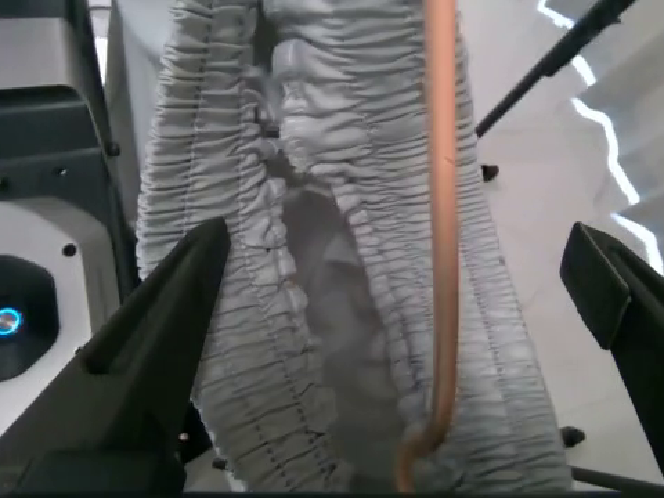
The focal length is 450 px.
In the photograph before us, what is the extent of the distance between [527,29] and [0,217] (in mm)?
1596

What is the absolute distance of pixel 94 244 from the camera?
27.4 cm

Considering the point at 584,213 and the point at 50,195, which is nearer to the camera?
the point at 50,195

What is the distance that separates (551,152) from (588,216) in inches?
8.57

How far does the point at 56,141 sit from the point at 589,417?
123.6 cm

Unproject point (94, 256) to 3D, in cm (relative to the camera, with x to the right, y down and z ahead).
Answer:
(-13.9, 0.4, 27.2)

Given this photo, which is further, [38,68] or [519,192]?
[519,192]

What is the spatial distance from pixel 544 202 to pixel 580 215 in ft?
0.39

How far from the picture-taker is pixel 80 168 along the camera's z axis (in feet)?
0.96

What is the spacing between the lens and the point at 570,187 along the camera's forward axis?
4.146 feet

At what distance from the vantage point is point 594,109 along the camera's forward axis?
135.8 cm

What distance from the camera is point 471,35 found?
1.35 metres

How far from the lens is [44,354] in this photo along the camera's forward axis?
251 mm

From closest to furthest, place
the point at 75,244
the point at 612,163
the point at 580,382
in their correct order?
the point at 75,244
the point at 580,382
the point at 612,163

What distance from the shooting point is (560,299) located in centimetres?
114.4

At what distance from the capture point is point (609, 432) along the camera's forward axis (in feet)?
3.51

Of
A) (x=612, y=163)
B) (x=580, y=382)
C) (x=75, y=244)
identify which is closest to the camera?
(x=75, y=244)

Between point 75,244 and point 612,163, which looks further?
point 612,163

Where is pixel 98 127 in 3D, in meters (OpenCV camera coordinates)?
(-0.150, -0.079, 0.298)

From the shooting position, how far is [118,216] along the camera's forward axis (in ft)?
0.98

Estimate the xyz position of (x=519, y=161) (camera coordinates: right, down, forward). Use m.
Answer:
(0.543, -0.255, 1.254)

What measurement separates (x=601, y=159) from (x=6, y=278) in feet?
4.90

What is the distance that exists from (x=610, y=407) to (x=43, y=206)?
1.28 m
